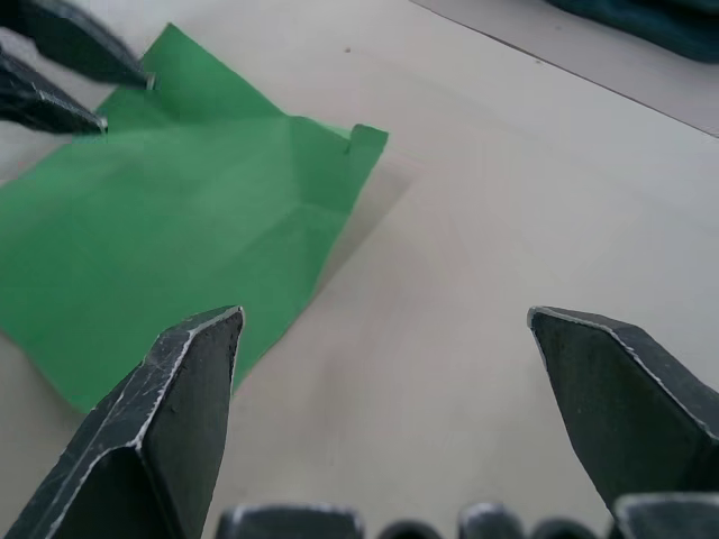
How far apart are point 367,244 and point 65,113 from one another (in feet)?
0.420

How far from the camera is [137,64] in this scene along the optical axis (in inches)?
7.25

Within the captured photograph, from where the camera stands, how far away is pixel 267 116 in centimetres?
22.4

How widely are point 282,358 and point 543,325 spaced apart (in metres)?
0.096

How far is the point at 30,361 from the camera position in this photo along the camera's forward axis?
6.72 inches

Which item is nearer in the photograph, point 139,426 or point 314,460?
point 139,426

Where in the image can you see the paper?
(170, 215)

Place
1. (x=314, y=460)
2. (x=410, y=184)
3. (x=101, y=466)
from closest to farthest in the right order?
(x=101, y=466) < (x=314, y=460) < (x=410, y=184)

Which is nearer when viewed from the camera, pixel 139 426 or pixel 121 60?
pixel 139 426

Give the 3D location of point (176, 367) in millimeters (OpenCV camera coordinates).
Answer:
(-28, 16, 67)

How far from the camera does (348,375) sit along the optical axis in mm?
159

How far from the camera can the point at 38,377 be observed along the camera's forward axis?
0.550 feet

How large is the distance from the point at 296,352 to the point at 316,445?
35 millimetres

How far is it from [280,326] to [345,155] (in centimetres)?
8.9

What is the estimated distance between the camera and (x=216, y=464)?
0.269ft

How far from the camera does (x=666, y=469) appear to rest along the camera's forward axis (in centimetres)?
6.3

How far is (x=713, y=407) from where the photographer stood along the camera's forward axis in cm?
6.0

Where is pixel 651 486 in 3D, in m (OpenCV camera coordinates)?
(0.044, 0.033, 0.065)
